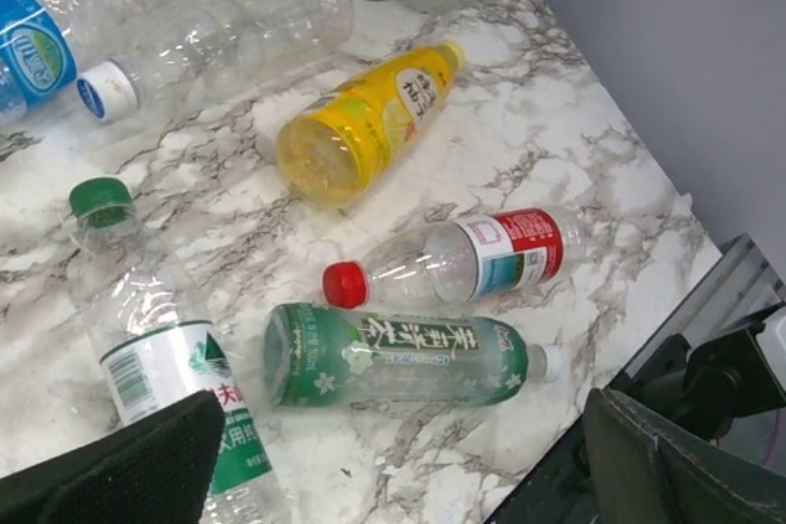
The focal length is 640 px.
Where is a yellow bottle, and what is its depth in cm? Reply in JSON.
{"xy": [342, 140], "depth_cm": 41.8}
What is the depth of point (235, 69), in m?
0.480
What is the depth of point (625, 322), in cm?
60.8
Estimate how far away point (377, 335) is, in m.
0.396
